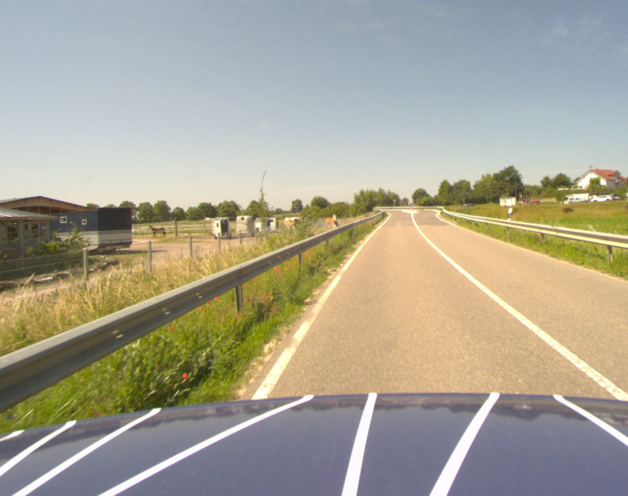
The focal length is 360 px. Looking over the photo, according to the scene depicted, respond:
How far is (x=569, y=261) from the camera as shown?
29.5 feet

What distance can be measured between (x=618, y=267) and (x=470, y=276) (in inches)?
132

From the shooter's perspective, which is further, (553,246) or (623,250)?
(553,246)

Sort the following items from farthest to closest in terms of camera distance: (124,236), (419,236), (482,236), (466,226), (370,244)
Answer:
(124,236) > (466,226) > (419,236) > (482,236) > (370,244)

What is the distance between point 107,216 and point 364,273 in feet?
90.2

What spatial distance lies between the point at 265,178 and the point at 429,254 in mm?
16274

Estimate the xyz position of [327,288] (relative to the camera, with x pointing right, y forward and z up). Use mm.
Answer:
(367, 7946, -848)

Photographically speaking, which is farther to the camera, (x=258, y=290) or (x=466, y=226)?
(x=466, y=226)

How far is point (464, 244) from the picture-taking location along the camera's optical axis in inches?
570

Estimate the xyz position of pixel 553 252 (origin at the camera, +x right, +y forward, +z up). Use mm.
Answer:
(7786, 10610, -208)

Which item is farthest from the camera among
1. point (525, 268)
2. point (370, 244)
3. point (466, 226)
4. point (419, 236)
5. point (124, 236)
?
point (124, 236)

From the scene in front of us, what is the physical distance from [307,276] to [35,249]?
19096 millimetres

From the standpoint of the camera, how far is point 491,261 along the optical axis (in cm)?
1003

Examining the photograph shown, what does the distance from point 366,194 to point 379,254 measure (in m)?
43.8

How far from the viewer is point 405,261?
10859 mm

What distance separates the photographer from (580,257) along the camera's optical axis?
28.8ft

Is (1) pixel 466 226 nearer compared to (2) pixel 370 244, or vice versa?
(2) pixel 370 244

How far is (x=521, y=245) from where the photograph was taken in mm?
12444

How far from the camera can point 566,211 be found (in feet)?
204

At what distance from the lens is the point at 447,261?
33.8 feet

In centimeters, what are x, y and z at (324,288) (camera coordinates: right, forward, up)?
(31, 792, -85)

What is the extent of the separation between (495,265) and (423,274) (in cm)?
246

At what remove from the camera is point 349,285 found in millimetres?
8003
